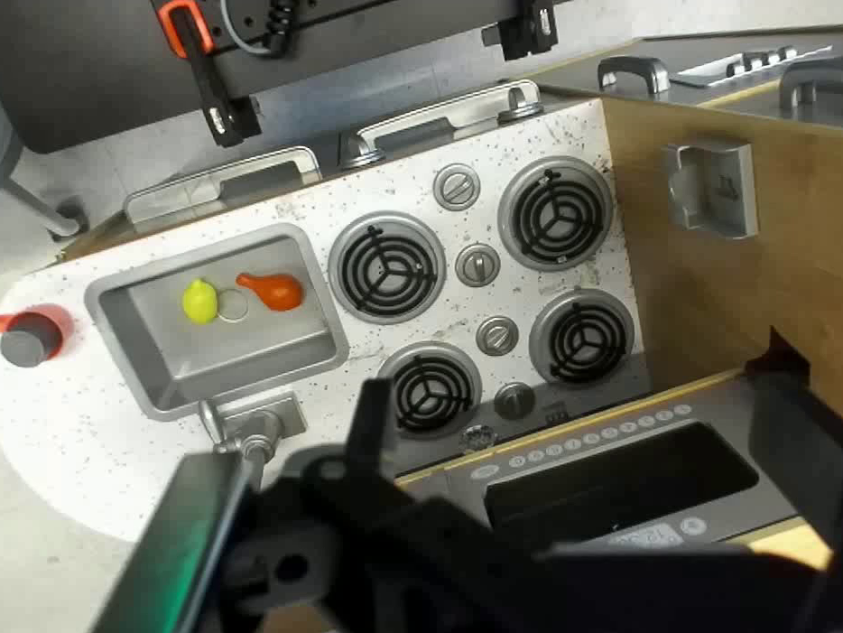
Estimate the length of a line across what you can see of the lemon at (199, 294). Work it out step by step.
Real size ~ 5.2 cm
Edges: (198, 279), (201, 323)
Size in the image = sqrt((201 - 198)**2 + (323 - 279)**2) = 44 px
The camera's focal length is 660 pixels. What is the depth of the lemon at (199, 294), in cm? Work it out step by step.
Depth = focal length * real size / size in the image = 660 * 5.2 / 44 = 78.0 cm
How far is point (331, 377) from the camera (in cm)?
81.4
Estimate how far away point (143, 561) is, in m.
0.09
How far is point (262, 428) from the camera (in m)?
0.78
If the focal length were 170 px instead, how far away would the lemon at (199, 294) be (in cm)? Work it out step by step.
Depth = focal length * real size / size in the image = 170 * 5.2 / 44 = 20.1 cm
